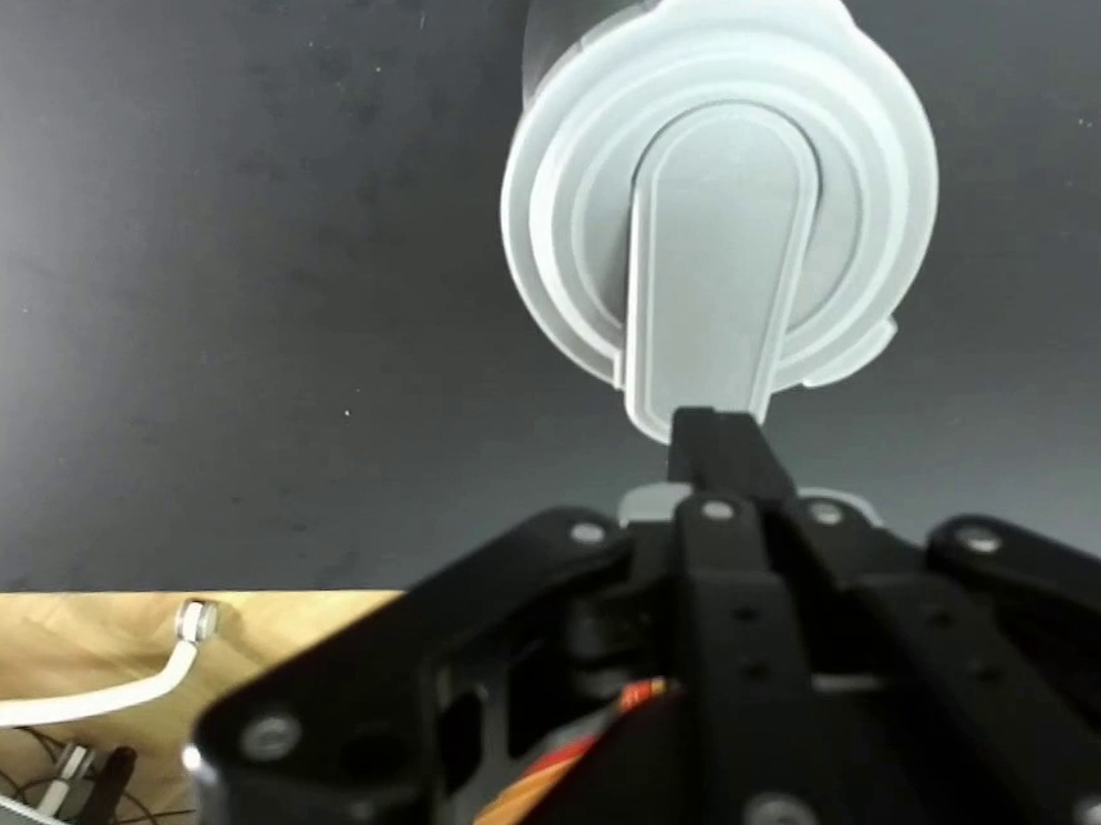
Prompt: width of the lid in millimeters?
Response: ~87 mm

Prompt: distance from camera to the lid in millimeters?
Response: ~186 mm

